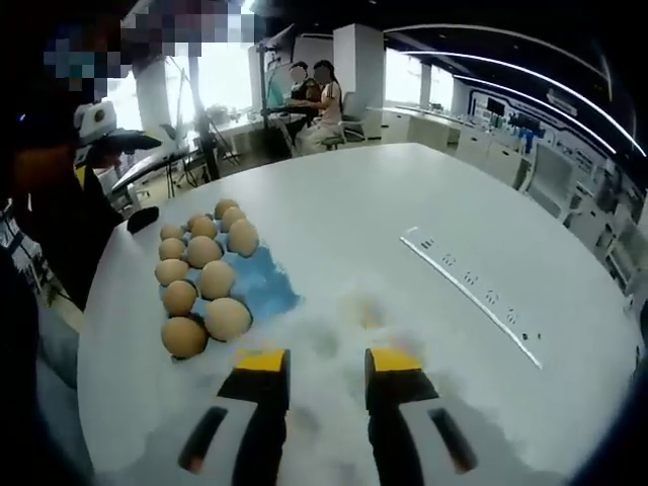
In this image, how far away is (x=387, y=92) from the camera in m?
3.824

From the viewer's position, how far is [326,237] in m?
0.305

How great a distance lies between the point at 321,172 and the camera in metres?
0.499

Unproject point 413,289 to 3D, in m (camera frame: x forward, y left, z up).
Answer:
(0.230, -0.101, -0.046)

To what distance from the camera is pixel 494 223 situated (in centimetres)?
33.3

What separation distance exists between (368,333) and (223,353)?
12.0cm

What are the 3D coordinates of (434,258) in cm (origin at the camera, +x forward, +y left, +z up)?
(26.5, -14.8, -1.3)

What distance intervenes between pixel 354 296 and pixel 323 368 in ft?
0.238

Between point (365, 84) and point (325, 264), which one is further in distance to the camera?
point (365, 84)

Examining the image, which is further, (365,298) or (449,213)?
(449,213)

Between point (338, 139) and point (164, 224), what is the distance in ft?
5.825

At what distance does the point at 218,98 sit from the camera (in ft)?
8.986

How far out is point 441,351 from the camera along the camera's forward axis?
0.469 ft

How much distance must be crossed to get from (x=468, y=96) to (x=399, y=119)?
4715 millimetres

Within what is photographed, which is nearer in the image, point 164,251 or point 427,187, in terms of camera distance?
point 164,251

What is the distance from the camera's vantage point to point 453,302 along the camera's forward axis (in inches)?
8.28

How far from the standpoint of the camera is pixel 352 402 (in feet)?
0.395

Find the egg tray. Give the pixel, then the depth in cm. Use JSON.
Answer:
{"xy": [264, 286], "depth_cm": 21.1}
